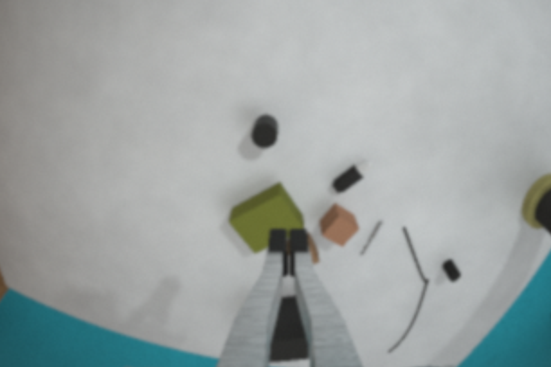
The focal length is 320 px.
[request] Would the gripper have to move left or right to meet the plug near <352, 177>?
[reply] right
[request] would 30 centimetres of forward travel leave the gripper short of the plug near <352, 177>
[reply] no
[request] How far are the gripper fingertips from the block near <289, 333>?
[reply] 31.7 centimetres
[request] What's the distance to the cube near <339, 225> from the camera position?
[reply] 36.4 centimetres
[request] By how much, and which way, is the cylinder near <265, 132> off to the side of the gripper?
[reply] left by 2.2 centimetres
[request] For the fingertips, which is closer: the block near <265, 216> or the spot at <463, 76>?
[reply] the block near <265, 216>
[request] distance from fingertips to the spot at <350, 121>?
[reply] 23.7 centimetres
